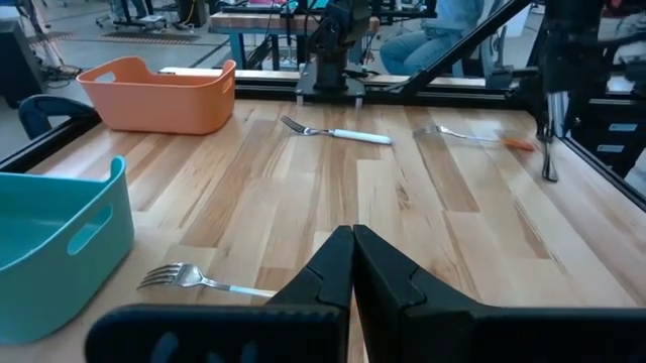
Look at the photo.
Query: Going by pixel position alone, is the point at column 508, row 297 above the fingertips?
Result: No.
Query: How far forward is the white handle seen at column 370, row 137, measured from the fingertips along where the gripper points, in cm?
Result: Roughly 37.6 cm ahead of the tips.
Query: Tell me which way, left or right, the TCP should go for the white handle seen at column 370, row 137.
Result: Right, that's it.
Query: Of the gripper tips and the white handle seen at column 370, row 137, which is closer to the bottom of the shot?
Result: The gripper tips are nearer the bottom of the shot than the white handle seen at column 370, row 137.
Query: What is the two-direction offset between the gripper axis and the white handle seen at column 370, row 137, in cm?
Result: The gripper should go 5.5 cm right and 4.3 cm down.
